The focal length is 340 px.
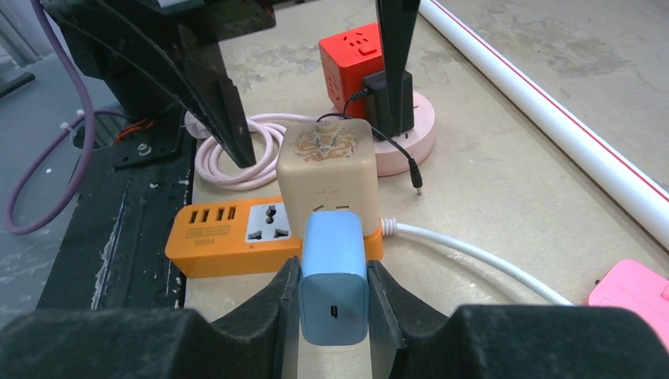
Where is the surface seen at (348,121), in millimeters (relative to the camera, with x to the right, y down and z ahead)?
(4, -46, 217)

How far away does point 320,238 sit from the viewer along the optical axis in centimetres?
14.0

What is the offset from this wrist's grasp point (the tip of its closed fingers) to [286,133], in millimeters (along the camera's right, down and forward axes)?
(-33, -65, 70)

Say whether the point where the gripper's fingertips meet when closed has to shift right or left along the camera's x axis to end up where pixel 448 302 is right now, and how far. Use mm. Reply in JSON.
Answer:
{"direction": "right", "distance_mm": 28}

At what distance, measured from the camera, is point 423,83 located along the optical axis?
1.290 ft

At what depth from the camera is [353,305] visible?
13.2 centimetres

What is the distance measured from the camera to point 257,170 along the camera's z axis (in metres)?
0.321

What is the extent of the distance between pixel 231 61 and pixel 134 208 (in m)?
0.271

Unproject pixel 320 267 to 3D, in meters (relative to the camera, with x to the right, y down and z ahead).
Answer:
(-0.008, 0.027, 0.127)

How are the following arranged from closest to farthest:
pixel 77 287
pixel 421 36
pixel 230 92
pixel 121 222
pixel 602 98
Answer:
pixel 230 92, pixel 77 287, pixel 121 222, pixel 602 98, pixel 421 36

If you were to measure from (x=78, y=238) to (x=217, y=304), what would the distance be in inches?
11.65

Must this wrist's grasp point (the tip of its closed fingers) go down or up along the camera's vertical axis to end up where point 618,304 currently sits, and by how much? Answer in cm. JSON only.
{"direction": "down", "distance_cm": 3.8}

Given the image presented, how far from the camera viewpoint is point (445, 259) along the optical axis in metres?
0.248

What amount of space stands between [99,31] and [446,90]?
0.325 m

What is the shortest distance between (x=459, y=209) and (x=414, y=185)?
0.040 metres

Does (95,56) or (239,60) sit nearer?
(95,56)

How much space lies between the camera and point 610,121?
315 millimetres

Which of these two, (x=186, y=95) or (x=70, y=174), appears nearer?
(x=186, y=95)

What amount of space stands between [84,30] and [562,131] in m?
0.328

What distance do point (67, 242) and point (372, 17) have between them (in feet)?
1.590

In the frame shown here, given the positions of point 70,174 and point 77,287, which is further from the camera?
point 70,174

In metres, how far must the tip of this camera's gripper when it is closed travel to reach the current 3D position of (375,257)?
0.097

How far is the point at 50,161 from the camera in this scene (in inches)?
14.99

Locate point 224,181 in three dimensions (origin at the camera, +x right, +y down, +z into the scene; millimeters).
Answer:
(-108, -12, 315)

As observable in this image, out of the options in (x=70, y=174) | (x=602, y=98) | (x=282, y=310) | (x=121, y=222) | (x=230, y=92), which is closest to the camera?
(x=282, y=310)

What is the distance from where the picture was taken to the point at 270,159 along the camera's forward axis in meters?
0.337

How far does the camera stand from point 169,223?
0.997 feet
